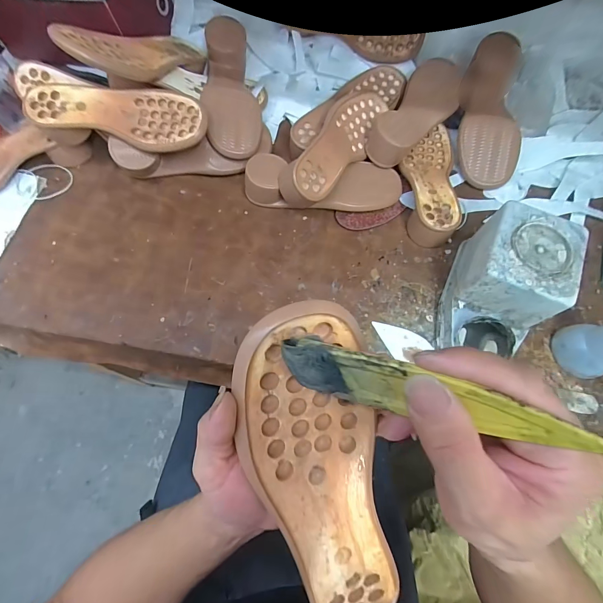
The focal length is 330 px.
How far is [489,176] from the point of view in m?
0.525

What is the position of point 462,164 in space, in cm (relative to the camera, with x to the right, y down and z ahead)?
(26.6, -22.6, 54.1)

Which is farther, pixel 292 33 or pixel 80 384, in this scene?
pixel 80 384

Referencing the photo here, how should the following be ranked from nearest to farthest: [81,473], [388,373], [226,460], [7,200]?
[388,373], [226,460], [7,200], [81,473]

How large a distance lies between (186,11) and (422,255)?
0.574m

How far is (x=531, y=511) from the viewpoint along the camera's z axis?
0.133 meters

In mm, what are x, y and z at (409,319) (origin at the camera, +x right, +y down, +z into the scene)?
(151, 25, 458)

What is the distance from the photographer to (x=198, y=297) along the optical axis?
463 mm

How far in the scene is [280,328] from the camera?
182 millimetres

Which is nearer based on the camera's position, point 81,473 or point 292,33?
point 292,33

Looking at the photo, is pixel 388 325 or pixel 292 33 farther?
pixel 292 33

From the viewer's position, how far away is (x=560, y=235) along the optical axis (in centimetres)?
37.7

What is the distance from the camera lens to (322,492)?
21.5 cm

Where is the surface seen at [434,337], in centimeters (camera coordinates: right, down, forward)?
(18.1, 4.9, 44.5)

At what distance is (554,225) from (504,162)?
0.648 ft

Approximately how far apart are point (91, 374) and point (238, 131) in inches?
38.85

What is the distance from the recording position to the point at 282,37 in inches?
22.41

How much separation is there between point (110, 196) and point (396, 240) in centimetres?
45.4

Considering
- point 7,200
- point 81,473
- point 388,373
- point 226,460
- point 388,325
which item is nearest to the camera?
point 388,373

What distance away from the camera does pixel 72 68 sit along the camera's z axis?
57.1 centimetres

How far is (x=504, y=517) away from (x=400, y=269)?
15.01 inches

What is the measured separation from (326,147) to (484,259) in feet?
0.866

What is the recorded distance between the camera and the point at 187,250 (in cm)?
48.6
